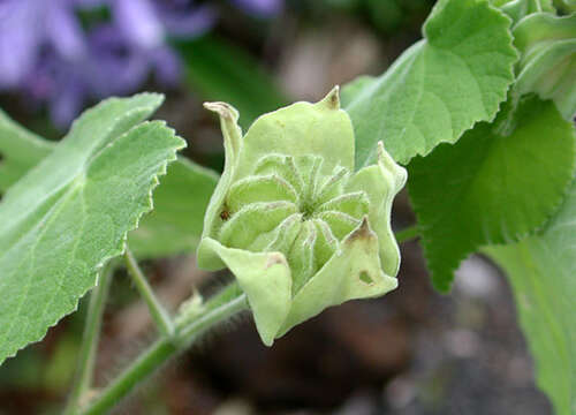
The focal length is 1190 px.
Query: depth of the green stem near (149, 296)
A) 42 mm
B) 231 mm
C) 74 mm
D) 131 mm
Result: D
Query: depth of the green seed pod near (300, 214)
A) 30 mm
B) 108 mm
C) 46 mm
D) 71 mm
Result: B
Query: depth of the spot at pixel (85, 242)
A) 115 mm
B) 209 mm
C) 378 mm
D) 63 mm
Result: A
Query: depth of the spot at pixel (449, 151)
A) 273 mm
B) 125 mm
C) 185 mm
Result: B
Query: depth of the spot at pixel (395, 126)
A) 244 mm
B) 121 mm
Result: B
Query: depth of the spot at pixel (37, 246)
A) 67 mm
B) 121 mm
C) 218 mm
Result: B
